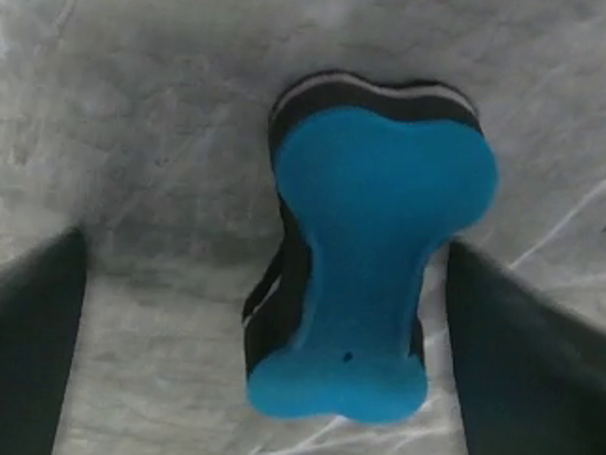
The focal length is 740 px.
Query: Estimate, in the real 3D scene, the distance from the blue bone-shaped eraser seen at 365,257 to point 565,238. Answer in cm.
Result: approximately 5.2 cm
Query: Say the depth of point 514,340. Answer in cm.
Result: approximately 10.9 cm
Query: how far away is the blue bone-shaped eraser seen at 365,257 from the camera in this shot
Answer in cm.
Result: approximately 13.1 cm
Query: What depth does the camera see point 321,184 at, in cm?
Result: approximately 12.2 cm
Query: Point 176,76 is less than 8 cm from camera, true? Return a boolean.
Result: false
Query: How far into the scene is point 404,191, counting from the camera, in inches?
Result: approximately 4.9 in
